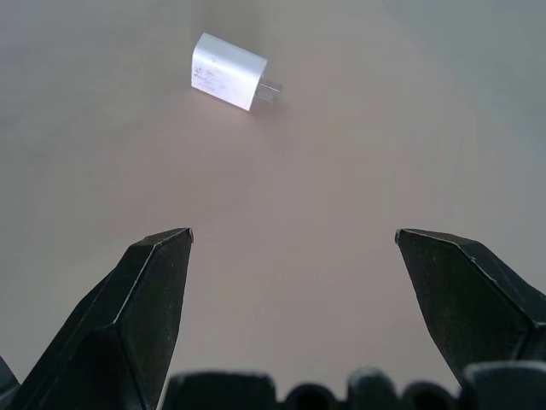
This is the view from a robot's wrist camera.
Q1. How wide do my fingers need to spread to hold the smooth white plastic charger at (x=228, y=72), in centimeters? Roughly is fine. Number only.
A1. 4

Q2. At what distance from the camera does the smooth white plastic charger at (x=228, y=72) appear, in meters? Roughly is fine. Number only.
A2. 0.22

